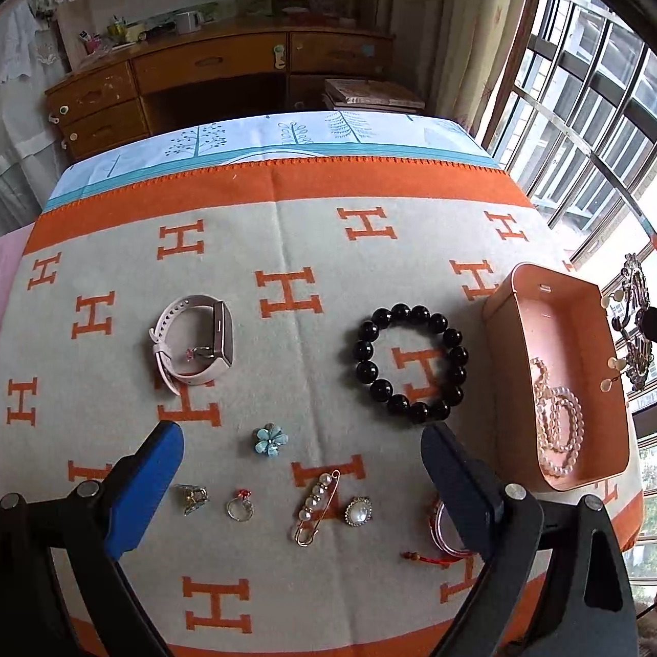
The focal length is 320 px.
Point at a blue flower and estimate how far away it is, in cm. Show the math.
Pixel: (270, 436)
Edges: (259, 453), (279, 426)
Size in pixels = sqrt((279 - 259)^2 + (453 - 426)^2) = 34 px
Actual size: about 2.0 cm
Distance = focal length * actual size / size in pixels = 320 * 2.0 / 34 = 18.8 cm
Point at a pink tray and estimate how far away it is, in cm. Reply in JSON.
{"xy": [543, 313], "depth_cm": 23.3}
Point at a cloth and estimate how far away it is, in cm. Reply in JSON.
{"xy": [310, 244], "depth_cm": 26.3}
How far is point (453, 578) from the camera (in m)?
0.150
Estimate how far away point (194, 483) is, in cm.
18.2
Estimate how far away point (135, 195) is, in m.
0.301
